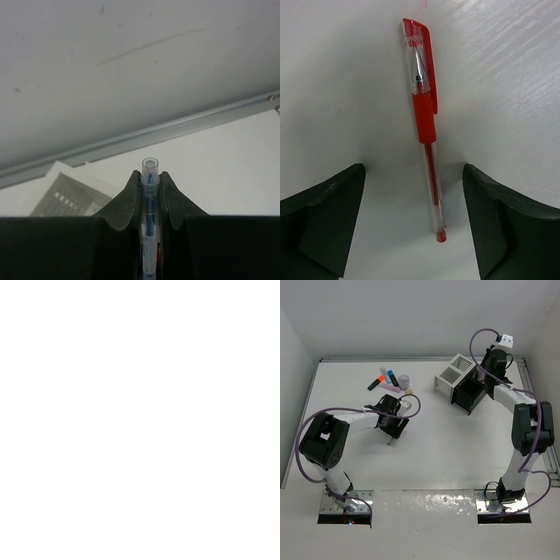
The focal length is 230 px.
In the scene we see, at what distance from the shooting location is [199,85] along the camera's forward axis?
0.416 metres

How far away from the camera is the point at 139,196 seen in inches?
4.20

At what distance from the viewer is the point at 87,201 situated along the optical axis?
331mm

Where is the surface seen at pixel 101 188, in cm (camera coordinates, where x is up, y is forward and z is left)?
(-5.1, 24.4, 4.0)

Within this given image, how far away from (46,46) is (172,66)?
0.190 metres

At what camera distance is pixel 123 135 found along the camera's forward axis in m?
0.459

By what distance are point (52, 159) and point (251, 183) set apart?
1.205ft

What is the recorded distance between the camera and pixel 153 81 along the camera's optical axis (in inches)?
15.45

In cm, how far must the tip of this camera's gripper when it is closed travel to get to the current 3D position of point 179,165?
24.1

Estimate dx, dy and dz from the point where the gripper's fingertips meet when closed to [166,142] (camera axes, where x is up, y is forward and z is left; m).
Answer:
(0.020, 0.265, -0.040)

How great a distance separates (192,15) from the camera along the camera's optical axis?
1.036 ft

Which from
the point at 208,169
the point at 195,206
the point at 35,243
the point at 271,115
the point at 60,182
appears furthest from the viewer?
the point at 271,115

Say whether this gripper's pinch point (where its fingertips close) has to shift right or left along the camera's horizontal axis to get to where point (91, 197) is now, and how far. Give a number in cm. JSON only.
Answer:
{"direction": "left", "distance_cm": 7.3}

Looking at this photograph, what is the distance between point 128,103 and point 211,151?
172mm

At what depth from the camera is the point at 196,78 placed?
0.403 meters

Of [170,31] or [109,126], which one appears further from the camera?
[109,126]

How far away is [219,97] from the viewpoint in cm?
44.6

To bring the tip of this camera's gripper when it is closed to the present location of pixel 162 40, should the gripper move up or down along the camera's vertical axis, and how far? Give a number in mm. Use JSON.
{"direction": "up", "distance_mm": 172}

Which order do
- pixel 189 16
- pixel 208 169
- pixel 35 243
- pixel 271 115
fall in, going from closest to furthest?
pixel 35 243
pixel 189 16
pixel 208 169
pixel 271 115

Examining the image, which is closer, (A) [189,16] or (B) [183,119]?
(A) [189,16]

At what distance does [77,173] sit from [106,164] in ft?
0.505

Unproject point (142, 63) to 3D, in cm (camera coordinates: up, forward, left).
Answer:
(12.1, 36.3, -0.4)

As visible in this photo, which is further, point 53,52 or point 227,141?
point 227,141

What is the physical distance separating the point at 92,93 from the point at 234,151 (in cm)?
25.7

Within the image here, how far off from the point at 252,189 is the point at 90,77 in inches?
11.95

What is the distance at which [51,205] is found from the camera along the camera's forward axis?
0.878 ft

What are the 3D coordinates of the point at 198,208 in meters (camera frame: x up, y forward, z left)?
(-0.026, 0.084, -0.022)
